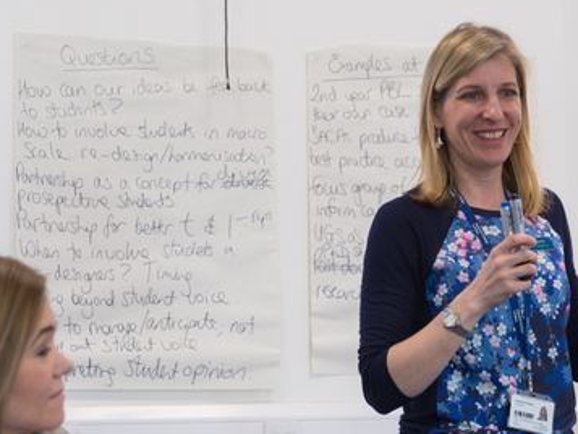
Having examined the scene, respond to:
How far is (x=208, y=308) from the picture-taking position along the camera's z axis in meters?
3.97

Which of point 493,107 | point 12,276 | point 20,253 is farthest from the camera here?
point 20,253

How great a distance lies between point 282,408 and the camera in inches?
156

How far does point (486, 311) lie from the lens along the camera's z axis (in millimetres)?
2406

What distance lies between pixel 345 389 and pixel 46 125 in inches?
35.6

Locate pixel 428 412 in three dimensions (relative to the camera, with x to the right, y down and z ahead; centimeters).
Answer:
(20, 28, 248)

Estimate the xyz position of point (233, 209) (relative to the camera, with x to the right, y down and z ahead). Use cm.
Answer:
(-12, -2, 402)

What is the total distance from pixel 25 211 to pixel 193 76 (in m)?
0.48

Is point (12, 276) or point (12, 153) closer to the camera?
point (12, 276)

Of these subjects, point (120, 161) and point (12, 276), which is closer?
point (12, 276)

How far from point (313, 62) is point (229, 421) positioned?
33.7 inches

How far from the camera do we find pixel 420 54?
4.19 metres

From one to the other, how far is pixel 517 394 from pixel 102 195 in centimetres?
166

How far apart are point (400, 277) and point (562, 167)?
1.82m

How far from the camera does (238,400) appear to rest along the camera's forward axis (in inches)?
157

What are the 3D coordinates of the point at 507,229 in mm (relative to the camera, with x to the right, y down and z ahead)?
(316, 18, 2537)

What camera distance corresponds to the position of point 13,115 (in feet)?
12.7

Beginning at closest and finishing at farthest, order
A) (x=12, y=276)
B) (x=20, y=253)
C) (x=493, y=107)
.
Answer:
(x=12, y=276)
(x=493, y=107)
(x=20, y=253)

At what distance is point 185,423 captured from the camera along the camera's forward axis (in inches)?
152

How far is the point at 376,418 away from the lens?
3979mm

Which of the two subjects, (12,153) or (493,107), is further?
(12,153)

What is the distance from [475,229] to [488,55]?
261 millimetres

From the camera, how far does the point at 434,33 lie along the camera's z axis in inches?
166
